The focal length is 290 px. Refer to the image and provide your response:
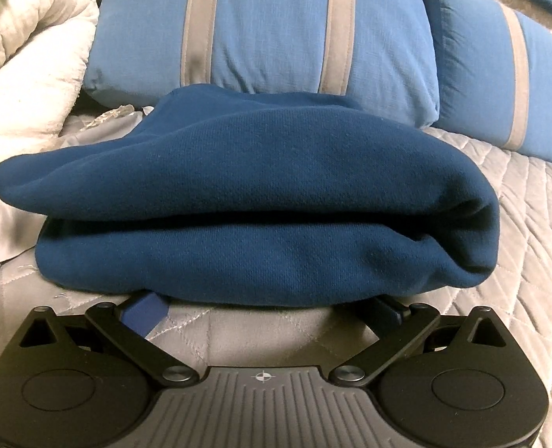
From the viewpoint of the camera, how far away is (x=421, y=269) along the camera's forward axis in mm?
105

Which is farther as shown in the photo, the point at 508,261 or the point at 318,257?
the point at 508,261

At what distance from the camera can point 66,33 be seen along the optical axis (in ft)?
0.824

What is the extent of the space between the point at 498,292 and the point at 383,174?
0.425ft

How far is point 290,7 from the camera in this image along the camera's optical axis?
33.7cm

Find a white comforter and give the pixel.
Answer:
(18,77)

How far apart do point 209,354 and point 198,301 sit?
0.024m

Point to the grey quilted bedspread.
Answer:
(519,215)

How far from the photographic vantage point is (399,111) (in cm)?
40.9

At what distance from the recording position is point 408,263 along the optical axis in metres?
0.104

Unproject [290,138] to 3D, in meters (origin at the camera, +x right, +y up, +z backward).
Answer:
(0.005, 0.029, -0.095)

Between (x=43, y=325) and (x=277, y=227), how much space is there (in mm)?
93

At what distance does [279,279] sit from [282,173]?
0.136 ft

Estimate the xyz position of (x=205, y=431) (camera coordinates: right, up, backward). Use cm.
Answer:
(-1.3, -3.9, -4.3)

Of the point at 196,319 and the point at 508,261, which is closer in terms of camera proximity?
the point at 196,319

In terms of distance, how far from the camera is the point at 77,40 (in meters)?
0.270

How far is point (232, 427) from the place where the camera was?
0.045 meters

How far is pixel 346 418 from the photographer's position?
0.047m

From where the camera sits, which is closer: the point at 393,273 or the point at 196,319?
the point at 393,273

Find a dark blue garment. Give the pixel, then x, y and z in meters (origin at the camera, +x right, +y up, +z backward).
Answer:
(249, 203), at (-0.009, 0.007, -0.100)
